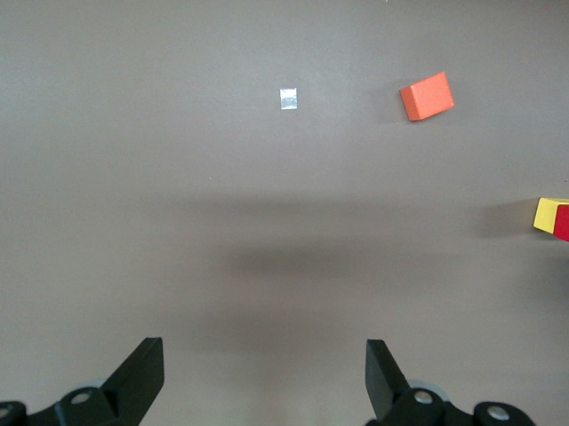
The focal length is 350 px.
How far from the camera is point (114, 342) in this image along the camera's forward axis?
0.619 metres

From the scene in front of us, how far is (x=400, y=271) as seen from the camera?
580 mm

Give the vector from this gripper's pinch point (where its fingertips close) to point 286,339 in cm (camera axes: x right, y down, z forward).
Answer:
(0.9, 15.6, 44.8)

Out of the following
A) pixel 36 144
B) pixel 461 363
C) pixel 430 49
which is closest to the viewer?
pixel 430 49

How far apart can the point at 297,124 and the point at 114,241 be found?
1.182 feet

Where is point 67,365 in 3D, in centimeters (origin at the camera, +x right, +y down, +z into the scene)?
(-40.8, 27.5, 63.2)

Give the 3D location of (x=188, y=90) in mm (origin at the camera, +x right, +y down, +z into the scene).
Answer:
(-149, -191, 519)

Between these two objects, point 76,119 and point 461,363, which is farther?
point 461,363

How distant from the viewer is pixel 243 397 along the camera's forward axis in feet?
2.105

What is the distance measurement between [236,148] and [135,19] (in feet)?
0.765

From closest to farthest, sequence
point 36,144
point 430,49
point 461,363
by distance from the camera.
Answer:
1. point 430,49
2. point 36,144
3. point 461,363

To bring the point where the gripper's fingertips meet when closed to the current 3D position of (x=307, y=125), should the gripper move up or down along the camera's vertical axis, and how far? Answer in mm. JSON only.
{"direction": "up", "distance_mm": 202}

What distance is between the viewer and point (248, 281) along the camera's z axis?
588 millimetres

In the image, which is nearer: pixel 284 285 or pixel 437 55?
pixel 437 55

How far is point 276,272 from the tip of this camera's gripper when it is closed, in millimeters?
420

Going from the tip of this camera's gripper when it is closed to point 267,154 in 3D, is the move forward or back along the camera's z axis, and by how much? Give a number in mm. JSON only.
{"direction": "forward", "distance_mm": 375}

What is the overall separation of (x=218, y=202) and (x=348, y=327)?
31.2cm

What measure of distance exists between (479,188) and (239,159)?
0.384m

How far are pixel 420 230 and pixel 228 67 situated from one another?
0.396 meters

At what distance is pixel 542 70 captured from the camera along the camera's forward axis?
504mm

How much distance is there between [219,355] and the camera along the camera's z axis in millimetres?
622

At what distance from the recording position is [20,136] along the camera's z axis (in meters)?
0.539

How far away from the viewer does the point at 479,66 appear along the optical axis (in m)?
0.505

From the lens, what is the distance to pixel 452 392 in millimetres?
632

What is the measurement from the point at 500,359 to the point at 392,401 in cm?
64.1

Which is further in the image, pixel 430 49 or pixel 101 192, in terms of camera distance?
pixel 101 192

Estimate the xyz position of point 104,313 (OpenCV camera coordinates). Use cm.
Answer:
(-32.4, 17.2, 60.7)
